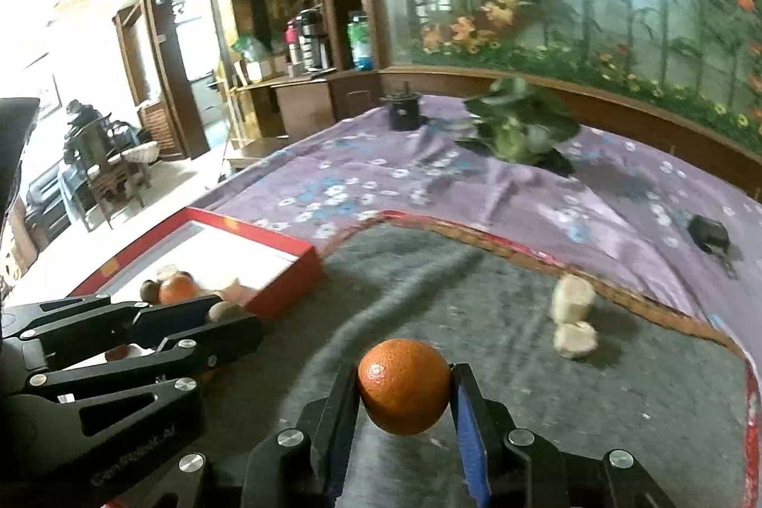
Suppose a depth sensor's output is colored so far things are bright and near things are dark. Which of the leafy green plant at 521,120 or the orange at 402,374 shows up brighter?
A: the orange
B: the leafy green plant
B
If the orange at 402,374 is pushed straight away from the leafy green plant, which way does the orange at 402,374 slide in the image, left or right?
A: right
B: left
B
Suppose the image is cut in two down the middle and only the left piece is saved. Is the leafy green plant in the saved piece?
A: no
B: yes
A
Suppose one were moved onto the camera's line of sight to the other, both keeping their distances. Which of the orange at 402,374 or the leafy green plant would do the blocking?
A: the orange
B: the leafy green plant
A
